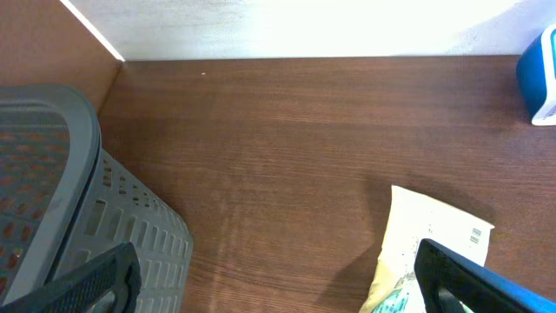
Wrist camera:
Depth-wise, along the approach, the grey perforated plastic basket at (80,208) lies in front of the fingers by 7.3 centimetres.
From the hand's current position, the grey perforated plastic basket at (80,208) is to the left.
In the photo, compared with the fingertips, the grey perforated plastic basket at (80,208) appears higher.
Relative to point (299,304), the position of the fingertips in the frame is higher.
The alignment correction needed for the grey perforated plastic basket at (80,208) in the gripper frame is 12.5 centimetres to the left and 3.4 centimetres down.
